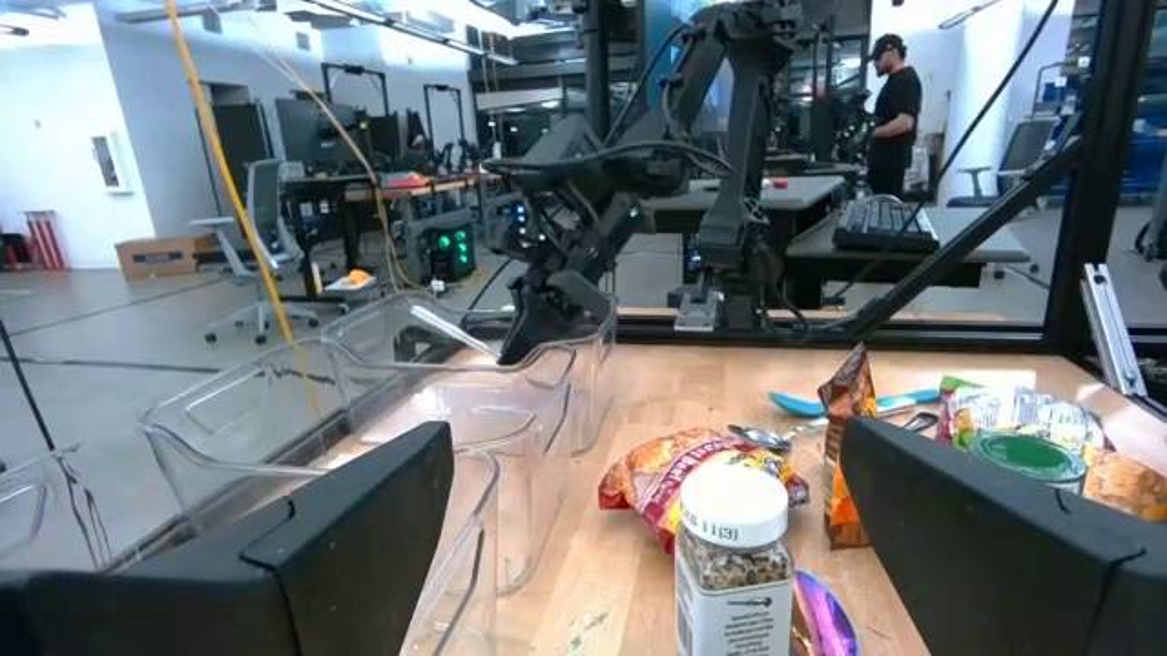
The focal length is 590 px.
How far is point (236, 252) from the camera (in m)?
3.587
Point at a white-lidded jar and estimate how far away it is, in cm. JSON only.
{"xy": [735, 563], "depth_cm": 23.9}
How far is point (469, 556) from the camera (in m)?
0.278
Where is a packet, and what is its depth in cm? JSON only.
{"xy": [646, 474], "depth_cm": 40.9}
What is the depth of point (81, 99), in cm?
494.5
